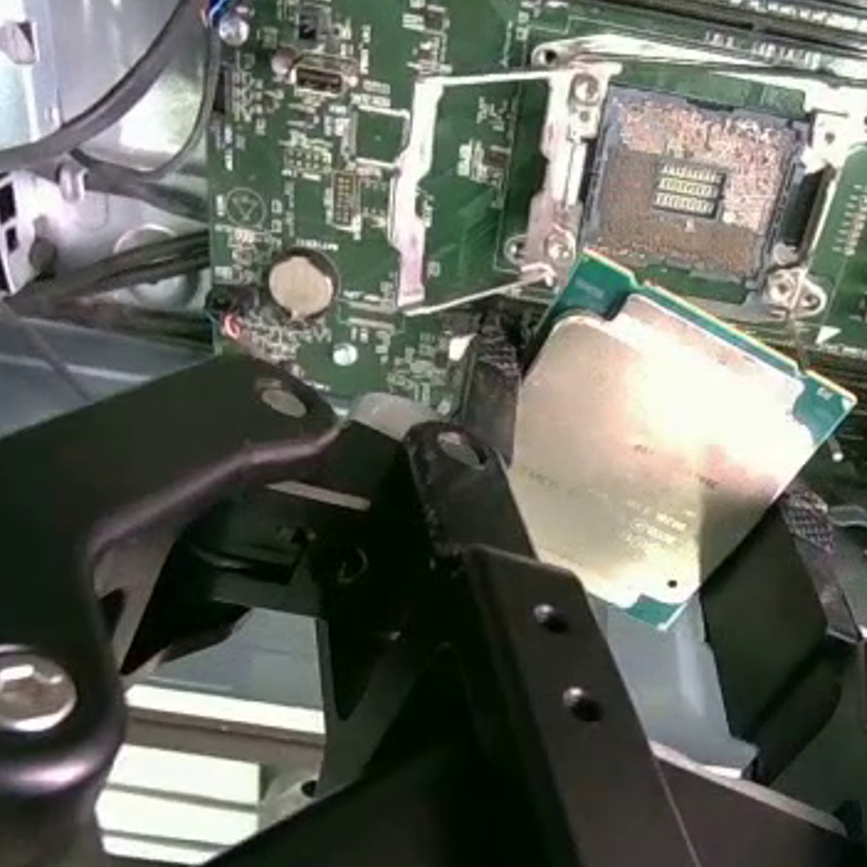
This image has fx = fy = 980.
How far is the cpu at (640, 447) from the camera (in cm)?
15.3
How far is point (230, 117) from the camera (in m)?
0.28
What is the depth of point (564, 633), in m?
0.09
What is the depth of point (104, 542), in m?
0.08
